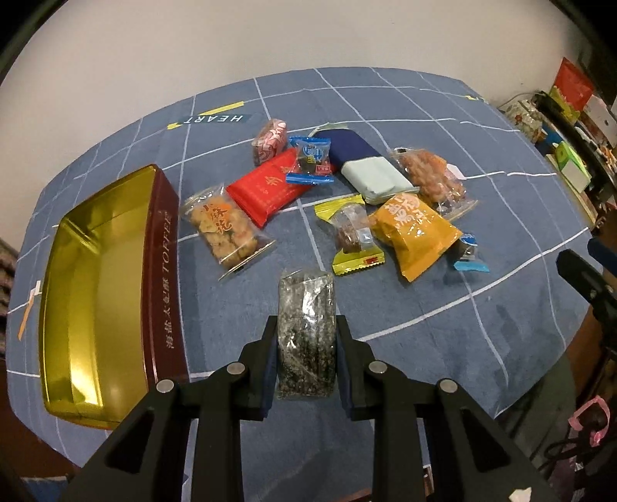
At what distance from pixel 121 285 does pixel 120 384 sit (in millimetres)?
99

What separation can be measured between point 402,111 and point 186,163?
31.9 cm

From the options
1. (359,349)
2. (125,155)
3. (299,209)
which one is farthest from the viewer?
(125,155)

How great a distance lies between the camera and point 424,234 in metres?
0.168

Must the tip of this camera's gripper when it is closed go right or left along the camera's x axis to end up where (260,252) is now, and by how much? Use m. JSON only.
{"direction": "left", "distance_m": 0.037}

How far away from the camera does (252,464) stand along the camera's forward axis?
0.120m

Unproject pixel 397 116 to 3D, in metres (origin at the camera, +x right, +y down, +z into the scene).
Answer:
(0.132, -0.214, 0.283)

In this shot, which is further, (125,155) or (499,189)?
(125,155)

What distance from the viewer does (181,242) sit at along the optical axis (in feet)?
0.666

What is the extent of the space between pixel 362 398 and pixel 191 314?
154 mm

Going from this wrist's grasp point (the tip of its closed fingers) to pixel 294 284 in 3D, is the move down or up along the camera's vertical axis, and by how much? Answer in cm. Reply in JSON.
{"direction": "up", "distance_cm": 2.5}

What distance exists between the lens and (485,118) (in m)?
0.307

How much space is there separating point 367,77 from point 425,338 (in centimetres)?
46.2

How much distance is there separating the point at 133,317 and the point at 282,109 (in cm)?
32.6

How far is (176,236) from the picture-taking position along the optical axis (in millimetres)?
205

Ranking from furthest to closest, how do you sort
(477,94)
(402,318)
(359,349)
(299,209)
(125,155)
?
(477,94) > (125,155) > (299,209) > (402,318) > (359,349)

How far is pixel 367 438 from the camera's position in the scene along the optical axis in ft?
0.417

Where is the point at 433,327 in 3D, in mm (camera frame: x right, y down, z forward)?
(96, 50, 159)

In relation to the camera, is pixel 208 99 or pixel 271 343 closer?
pixel 271 343

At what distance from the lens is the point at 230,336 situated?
0.542 feet

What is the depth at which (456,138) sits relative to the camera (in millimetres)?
263

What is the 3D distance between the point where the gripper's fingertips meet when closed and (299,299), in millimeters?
30

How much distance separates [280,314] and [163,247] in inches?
5.23

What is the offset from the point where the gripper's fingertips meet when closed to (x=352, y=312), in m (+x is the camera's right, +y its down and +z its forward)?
(0.033, 0.002, 0.039)

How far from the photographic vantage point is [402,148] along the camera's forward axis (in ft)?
0.761

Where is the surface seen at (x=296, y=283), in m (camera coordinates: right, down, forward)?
(-0.005, 0.009, 0.109)

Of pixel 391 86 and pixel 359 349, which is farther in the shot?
pixel 391 86
